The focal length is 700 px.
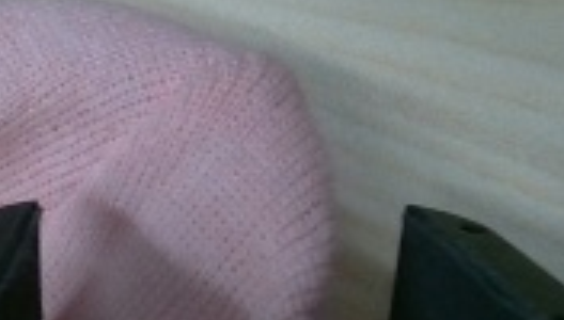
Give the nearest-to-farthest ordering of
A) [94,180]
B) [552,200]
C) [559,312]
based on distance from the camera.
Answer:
[559,312]
[94,180]
[552,200]

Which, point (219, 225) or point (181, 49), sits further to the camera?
point (181, 49)

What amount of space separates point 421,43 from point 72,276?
3.07 inches

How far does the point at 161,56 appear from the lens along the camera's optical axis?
105 millimetres

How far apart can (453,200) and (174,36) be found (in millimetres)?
55

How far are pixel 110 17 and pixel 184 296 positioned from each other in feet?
0.18

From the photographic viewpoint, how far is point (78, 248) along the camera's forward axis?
93mm

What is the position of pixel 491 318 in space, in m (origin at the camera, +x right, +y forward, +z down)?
(0.021, 0.077, 0.017)

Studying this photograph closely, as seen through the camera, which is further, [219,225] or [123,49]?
[123,49]

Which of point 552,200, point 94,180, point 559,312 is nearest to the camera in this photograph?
point 559,312

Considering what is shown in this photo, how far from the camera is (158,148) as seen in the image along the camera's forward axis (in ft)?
0.30

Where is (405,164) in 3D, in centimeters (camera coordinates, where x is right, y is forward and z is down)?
(2.1, 12.9, 0.1)

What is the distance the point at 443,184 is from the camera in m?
0.13

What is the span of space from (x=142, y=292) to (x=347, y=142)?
0.188ft

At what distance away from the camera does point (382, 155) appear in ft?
0.43

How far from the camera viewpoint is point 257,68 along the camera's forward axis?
0.332ft

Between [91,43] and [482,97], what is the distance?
0.07 meters

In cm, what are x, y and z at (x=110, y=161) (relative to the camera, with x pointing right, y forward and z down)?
(-2.3, 9.2, 0.0)

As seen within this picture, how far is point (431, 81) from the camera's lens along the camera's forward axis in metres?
0.13

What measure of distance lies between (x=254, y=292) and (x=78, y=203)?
0.095 feet

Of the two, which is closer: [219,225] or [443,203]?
[219,225]

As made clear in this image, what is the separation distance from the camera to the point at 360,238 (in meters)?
0.13

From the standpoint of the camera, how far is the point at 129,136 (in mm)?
92
